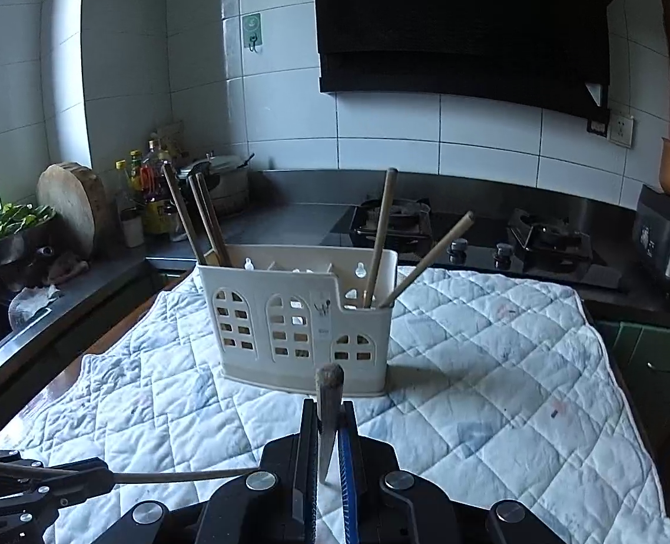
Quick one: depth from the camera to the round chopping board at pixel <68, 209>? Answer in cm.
79.3
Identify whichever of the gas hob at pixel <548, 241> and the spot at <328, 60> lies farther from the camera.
spot at <328, 60>
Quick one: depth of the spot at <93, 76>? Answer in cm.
82.2
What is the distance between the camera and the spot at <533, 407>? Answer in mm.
336
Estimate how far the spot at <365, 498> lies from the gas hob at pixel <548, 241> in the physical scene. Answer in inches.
35.9
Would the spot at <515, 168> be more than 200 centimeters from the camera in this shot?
No
